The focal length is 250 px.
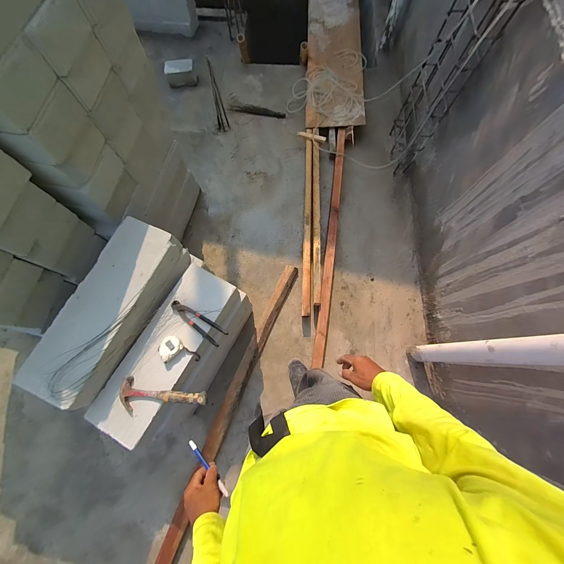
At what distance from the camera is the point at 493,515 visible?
0.581 ft

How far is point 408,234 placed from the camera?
1.548 m

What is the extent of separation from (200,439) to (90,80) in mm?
1483

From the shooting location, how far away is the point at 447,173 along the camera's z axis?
123.5 centimetres

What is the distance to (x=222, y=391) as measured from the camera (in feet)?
4.206

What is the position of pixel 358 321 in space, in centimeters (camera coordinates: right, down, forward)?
(41.9, 21.8, 139.2)

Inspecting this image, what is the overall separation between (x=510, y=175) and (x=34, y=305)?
172.5 cm

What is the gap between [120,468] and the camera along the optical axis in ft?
4.041

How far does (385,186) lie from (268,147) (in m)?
0.843

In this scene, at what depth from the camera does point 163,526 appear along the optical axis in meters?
1.209

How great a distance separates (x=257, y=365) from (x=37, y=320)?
0.912 meters

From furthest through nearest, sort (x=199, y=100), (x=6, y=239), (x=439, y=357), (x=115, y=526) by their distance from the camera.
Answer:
(x=199, y=100)
(x=115, y=526)
(x=439, y=357)
(x=6, y=239)

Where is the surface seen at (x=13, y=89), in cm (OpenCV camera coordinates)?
(-62.4, -44.7, 58.9)

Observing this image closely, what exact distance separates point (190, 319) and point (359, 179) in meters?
1.383

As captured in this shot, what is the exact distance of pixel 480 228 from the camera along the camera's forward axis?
3.308 ft

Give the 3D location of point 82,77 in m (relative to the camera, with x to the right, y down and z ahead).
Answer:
(-0.582, -0.595, 0.737)

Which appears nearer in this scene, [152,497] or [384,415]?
[384,415]

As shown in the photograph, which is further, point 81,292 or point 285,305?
point 285,305

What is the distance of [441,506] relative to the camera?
0.607 ft

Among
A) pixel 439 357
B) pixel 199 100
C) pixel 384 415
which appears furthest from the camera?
pixel 199 100

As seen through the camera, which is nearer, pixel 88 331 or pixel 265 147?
pixel 88 331

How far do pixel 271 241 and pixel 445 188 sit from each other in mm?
950

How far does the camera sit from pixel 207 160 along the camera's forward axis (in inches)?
68.59
